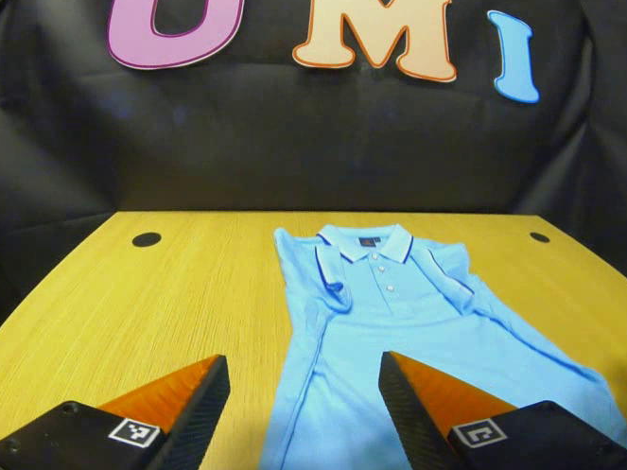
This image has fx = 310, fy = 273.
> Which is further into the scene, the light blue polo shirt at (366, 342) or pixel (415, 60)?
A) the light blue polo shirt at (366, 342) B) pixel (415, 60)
B
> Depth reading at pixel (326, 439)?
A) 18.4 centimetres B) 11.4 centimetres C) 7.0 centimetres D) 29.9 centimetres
A
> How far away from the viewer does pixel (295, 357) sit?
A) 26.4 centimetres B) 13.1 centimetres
A
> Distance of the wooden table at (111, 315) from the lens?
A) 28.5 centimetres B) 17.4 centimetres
A
